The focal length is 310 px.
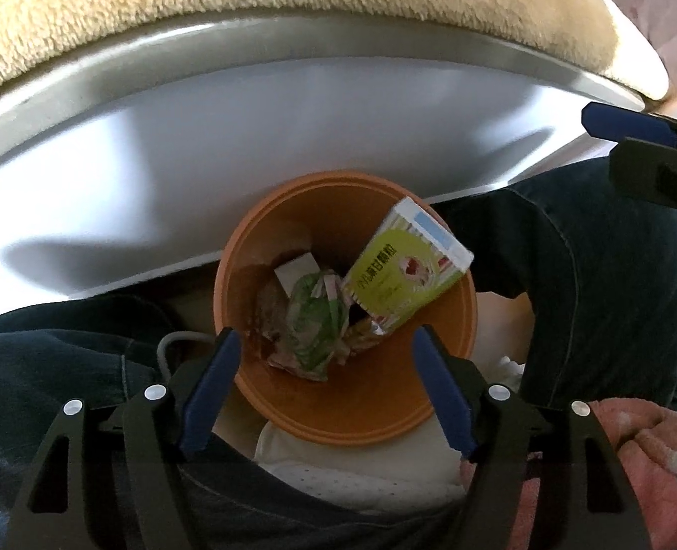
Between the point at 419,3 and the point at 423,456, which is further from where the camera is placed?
the point at 423,456

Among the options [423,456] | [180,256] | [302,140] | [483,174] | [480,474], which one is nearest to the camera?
[480,474]

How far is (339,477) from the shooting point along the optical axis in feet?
0.70

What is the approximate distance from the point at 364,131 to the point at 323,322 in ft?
0.84

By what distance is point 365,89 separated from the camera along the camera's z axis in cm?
14.9

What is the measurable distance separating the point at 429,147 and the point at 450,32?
0.637 feet

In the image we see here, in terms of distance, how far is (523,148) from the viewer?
34.9 cm

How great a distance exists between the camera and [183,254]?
34.1cm

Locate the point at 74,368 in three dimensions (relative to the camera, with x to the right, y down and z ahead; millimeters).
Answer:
(-147, 56, 120)

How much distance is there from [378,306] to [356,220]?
0.329 feet

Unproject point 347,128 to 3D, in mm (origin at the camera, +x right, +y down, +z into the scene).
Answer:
(7, -100, 194)

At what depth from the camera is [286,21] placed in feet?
0.22

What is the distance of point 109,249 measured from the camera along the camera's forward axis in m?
0.24

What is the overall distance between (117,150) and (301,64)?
0.337ft

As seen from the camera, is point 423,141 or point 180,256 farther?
point 180,256

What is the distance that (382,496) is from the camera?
0.649 ft

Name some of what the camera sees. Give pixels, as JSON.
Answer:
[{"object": "orange bin", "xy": [351, 410]}]

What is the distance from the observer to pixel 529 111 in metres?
0.23
